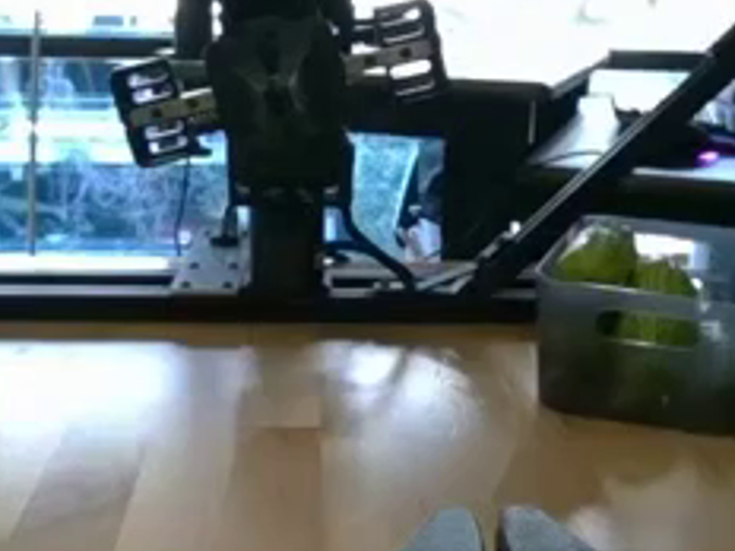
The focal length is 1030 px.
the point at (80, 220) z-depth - 139.1 inches
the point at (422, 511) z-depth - 19.5 inches
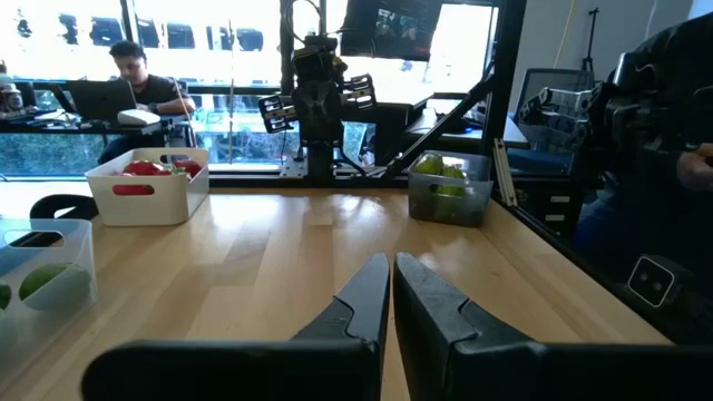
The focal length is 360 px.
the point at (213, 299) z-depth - 15.6 inches
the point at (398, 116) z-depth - 43.3 inches
